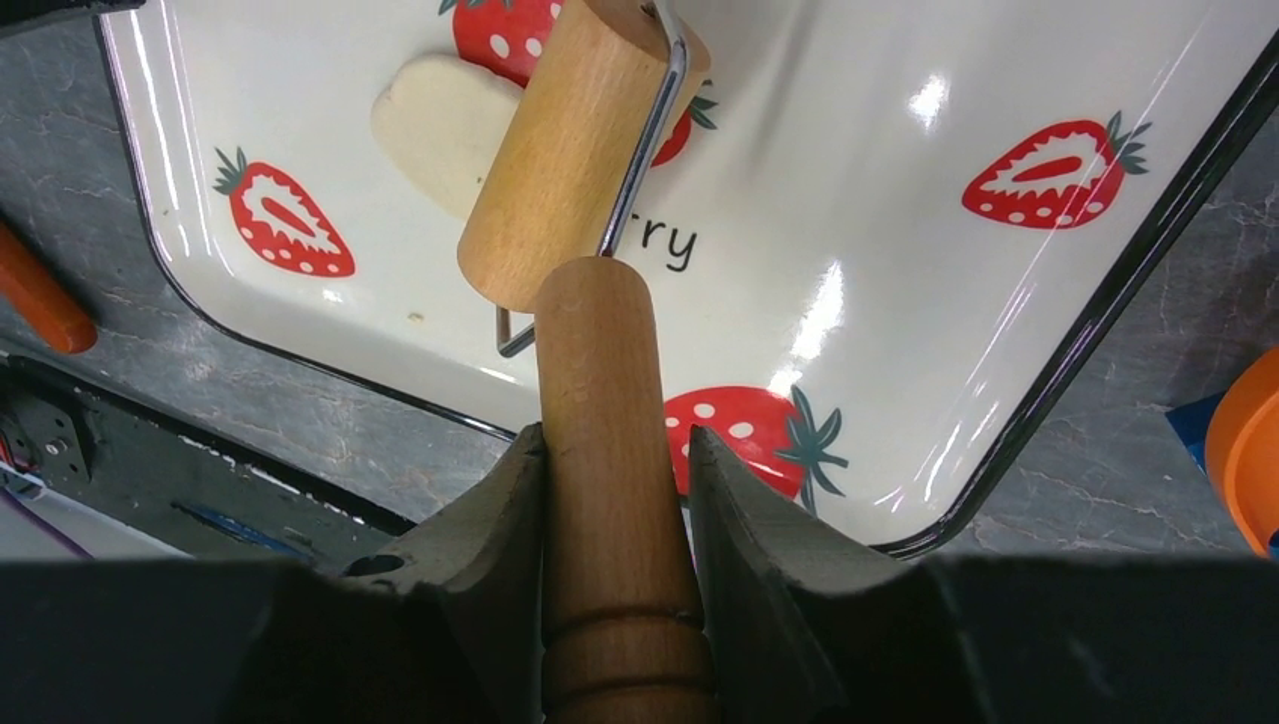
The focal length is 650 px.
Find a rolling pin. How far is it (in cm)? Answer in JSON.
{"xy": [543, 204], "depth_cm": 18.5}
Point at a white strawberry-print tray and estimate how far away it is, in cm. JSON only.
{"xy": [904, 222], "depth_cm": 20.3}
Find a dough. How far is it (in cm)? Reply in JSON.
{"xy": [445, 106], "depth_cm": 21.8}
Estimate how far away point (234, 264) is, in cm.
29.3
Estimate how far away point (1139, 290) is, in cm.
19.6
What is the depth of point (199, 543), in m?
0.43
